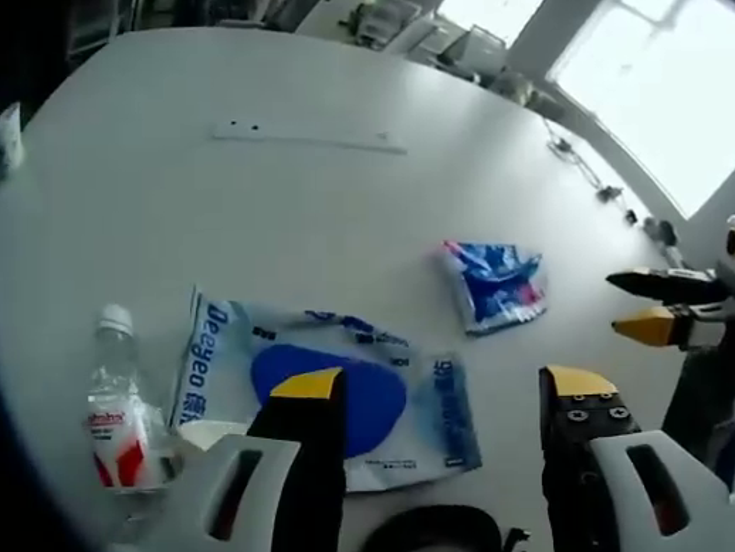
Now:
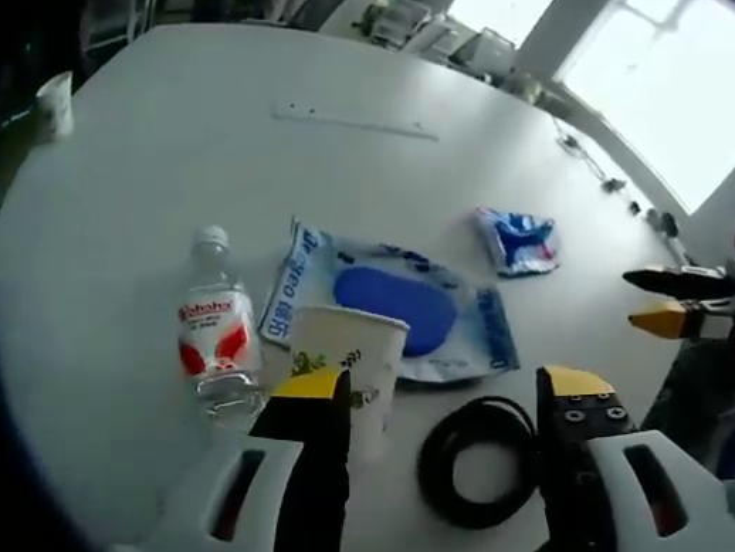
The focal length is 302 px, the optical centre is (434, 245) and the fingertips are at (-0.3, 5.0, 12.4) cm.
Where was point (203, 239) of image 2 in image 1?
[104, 323]
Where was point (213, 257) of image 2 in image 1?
[115, 346]
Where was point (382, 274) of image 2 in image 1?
[310, 352]
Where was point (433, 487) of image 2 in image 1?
out of view
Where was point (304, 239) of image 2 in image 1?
[209, 315]
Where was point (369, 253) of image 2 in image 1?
[294, 324]
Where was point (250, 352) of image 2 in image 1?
[150, 469]
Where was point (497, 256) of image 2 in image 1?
[465, 310]
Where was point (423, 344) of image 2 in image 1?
[361, 439]
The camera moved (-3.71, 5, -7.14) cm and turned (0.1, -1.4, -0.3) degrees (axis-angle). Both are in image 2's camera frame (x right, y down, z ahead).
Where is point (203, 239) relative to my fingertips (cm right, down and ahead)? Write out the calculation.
Same point in image 1: (104, 323)
Lens distortion: too large to triangulate
Estimated depth: about 16.5 cm
Right of the camera: about -16.2 cm
Down from the camera: about -0.4 cm
Offset = (right, down, depth) - fingertips = (-16.2, -0.4, 16.5) - (-0.3, 5.0, 12.4) = (-15.9, -5.4, 4.1) cm
Is that point where the fingertips would close? no
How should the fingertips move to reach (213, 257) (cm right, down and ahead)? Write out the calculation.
Same point in image 1: (115, 346)
Lens distortion: too large to triangulate
Estimated depth: about 16.7 cm
Right of the camera: about -15.3 cm
Down from the camera: about 0.8 cm
Offset = (right, down, depth) - fingertips = (-15.3, 0.8, 16.7) - (-0.3, 5.0, 12.4) = (-15.0, -4.2, 4.3) cm
Is that point where the fingertips would close? no
